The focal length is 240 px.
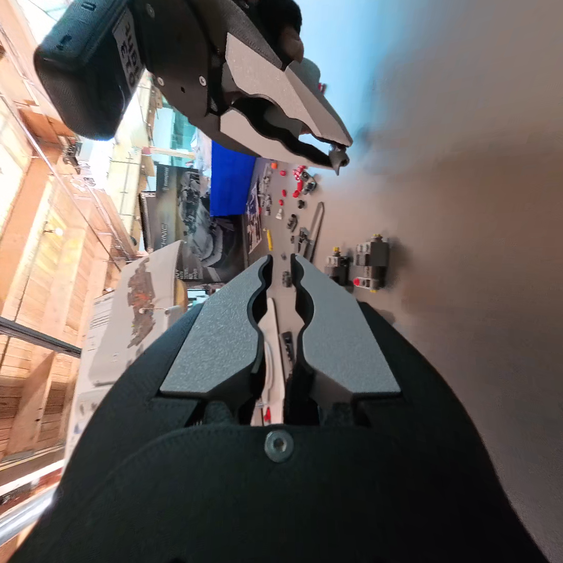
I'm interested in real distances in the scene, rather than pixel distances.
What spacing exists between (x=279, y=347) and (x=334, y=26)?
38.9 cm

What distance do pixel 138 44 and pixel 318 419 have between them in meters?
0.306

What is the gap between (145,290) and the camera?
17.92 inches

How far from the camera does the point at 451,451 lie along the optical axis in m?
0.052

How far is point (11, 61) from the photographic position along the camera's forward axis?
9.863 feet

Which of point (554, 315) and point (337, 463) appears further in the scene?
point (554, 315)

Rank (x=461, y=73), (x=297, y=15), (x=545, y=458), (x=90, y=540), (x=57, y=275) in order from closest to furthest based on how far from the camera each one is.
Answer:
1. (x=90, y=540)
2. (x=545, y=458)
3. (x=461, y=73)
4. (x=297, y=15)
5. (x=57, y=275)

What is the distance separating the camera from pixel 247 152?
0.680 ft

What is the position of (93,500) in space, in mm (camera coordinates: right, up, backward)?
(-33, -39, -42)

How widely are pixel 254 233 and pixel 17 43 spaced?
4.831 metres

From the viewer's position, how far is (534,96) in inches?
3.47

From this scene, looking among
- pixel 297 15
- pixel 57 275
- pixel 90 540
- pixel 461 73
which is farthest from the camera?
pixel 57 275

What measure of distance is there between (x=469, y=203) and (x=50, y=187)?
537.2cm

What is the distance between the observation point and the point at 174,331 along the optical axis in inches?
3.22

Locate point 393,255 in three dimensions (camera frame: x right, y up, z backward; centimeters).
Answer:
(7.3, 1.7, -15.5)

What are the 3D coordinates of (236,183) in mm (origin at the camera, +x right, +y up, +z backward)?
(-117, 257, -616)

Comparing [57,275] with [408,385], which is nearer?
[408,385]

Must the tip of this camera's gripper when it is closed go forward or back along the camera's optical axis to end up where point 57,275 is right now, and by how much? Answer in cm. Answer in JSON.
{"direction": "forward", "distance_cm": 411.6}

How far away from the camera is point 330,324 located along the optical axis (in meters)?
0.084

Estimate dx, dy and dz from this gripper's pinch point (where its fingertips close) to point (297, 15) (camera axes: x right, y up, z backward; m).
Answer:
(0.011, 0.163, -0.007)

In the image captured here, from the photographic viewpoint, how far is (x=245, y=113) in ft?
0.591

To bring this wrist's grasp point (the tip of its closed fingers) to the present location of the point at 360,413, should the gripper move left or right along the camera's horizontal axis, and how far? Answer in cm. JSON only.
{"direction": "right", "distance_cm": 2.0}

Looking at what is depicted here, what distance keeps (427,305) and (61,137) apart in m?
5.734

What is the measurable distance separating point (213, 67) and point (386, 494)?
9.06 inches

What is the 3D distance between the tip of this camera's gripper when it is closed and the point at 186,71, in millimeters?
151

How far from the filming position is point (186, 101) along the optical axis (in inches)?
7.36

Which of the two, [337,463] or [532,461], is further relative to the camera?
[532,461]
